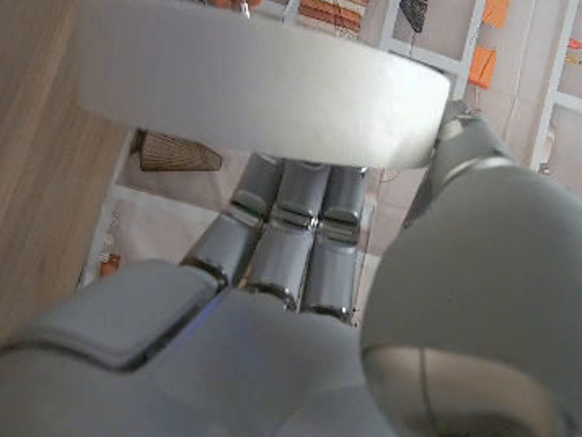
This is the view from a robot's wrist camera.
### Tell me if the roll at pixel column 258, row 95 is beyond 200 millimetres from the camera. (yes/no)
no

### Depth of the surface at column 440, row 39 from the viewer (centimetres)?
57.8 centimetres

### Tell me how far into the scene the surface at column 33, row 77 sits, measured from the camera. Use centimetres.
40.6 centimetres

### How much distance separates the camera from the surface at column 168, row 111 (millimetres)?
87 millimetres

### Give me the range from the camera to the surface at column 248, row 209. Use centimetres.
12.4 centimetres

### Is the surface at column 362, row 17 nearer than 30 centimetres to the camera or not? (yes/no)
no

